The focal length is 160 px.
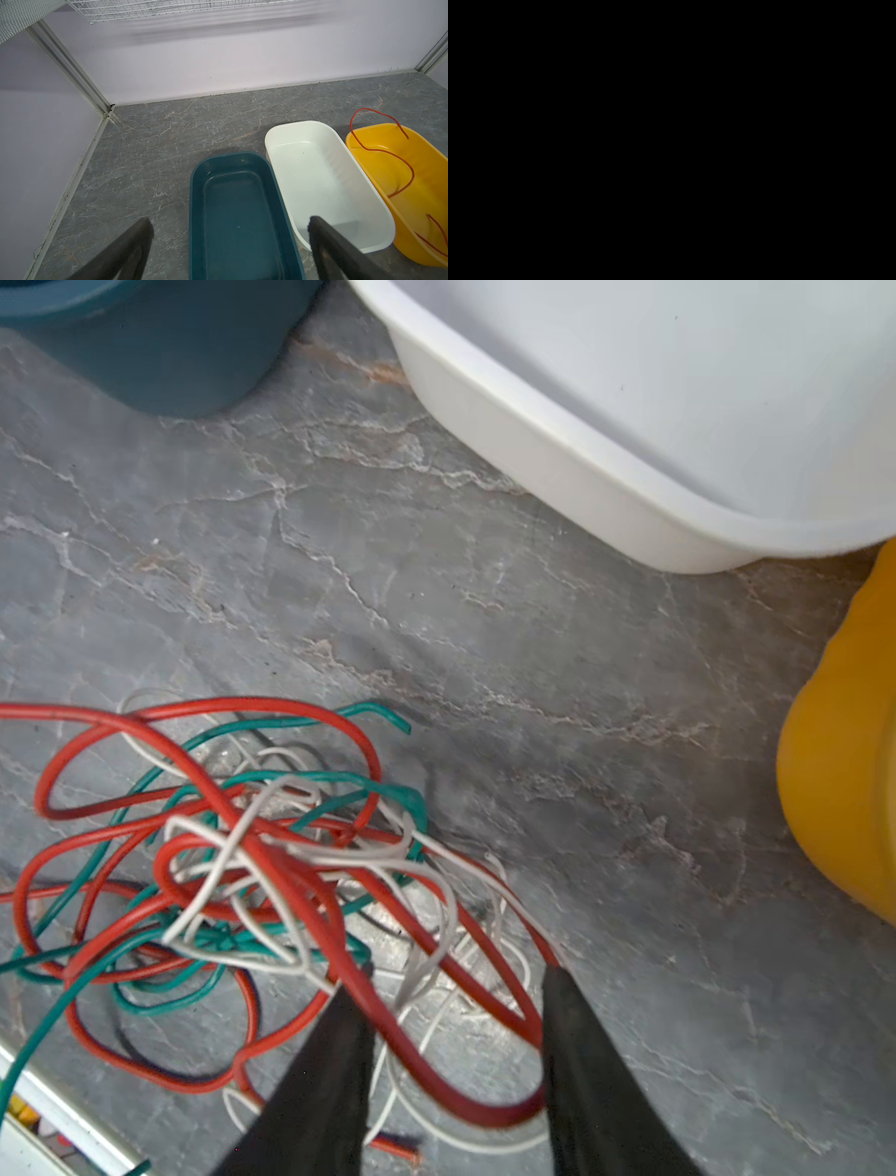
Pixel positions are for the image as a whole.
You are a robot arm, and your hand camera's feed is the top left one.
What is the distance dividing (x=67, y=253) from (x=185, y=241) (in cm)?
23.6

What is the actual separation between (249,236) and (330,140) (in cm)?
26.7

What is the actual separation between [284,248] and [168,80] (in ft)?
1.785

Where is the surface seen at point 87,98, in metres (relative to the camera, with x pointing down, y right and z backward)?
(-0.124, -0.462, -0.524)

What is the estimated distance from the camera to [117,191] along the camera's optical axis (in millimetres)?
377

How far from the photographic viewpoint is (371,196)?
0.281 meters

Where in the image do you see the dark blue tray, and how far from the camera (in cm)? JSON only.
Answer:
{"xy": [196, 193], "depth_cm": 32.3}

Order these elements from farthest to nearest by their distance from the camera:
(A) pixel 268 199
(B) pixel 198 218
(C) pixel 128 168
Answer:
(C) pixel 128 168 → (A) pixel 268 199 → (B) pixel 198 218

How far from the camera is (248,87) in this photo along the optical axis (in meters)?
0.585

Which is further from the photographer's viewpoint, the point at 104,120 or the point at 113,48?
the point at 104,120

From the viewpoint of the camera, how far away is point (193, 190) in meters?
0.302

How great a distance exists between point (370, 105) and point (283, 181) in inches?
15.01

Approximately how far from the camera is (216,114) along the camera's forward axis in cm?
50.1

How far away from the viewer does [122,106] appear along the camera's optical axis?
557mm

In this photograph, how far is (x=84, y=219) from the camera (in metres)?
0.345

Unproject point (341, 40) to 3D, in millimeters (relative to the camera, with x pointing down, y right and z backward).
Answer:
(-290, 368, -503)

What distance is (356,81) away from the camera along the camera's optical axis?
1.811ft

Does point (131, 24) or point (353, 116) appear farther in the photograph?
point (353, 116)
